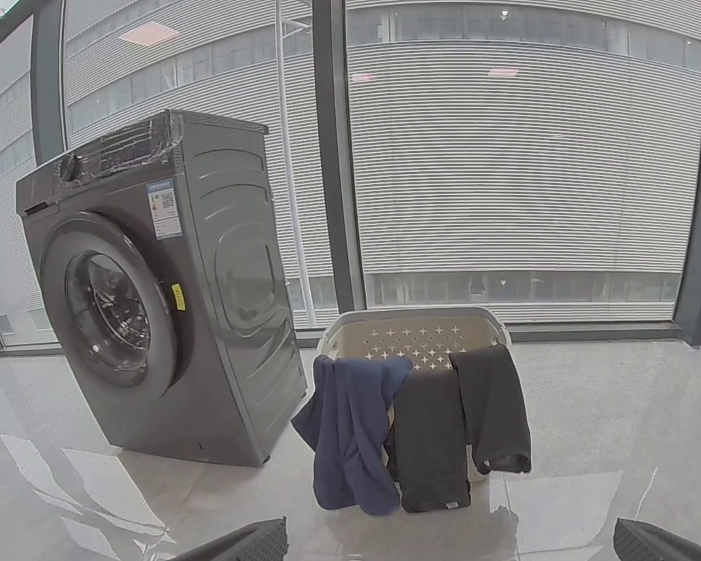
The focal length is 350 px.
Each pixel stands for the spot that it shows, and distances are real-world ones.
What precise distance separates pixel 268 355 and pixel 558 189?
116.0cm

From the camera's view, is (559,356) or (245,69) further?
(245,69)

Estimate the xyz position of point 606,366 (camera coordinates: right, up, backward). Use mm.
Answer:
(906, -288, -1025)

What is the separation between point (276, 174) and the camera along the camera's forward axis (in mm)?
1400

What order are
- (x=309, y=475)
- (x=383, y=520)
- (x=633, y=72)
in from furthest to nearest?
(x=633, y=72)
(x=309, y=475)
(x=383, y=520)

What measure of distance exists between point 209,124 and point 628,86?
1.38 metres

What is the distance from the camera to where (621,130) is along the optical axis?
3.478 ft

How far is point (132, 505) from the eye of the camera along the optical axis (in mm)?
769

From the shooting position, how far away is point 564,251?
1.24 m

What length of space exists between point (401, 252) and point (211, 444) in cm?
94.5

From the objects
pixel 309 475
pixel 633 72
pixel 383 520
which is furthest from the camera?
pixel 633 72

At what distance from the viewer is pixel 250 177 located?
0.91 meters

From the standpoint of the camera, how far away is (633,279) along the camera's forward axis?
1.19m

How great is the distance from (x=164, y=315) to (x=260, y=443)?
0.40m

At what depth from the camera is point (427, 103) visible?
122.6 cm

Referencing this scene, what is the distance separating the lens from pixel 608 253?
1195mm

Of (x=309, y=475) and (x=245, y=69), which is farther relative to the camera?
(x=245, y=69)

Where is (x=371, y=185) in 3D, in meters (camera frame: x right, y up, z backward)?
(0.072, 0.361, -1.356)

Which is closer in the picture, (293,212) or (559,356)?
(559,356)

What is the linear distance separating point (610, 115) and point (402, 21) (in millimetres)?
832

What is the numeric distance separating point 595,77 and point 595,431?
1.25 metres

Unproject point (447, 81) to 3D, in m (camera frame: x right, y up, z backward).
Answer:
(0.309, 0.725, -1.187)

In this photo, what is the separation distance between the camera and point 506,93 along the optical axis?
1145 mm
